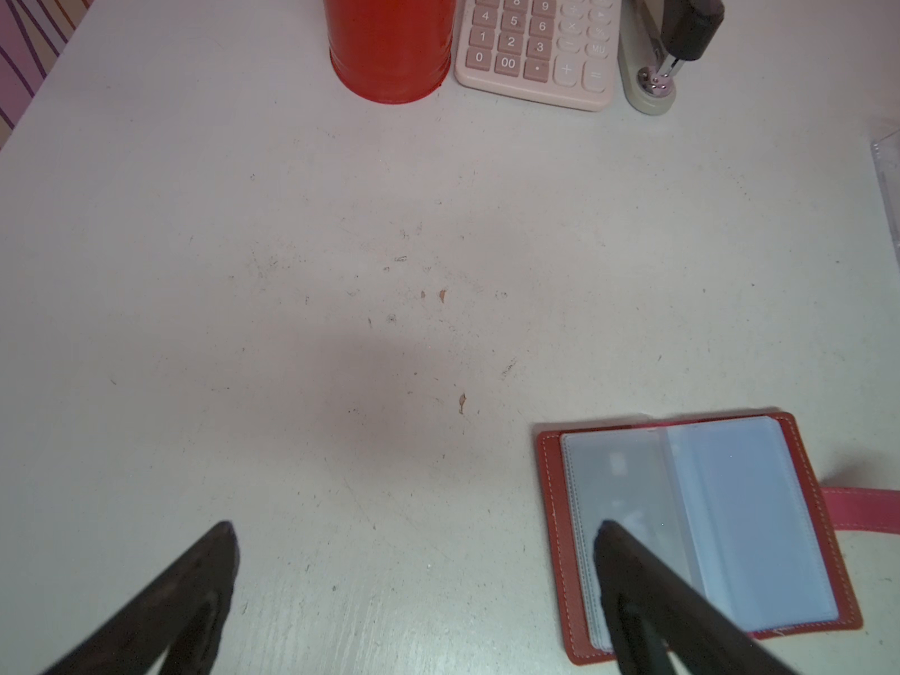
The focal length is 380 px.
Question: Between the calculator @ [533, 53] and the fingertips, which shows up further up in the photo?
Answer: The calculator @ [533, 53]

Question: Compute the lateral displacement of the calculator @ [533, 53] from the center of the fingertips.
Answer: 86 mm to the right

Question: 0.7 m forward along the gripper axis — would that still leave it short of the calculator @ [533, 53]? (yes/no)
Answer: No

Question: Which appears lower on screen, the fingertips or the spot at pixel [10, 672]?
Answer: The spot at pixel [10, 672]

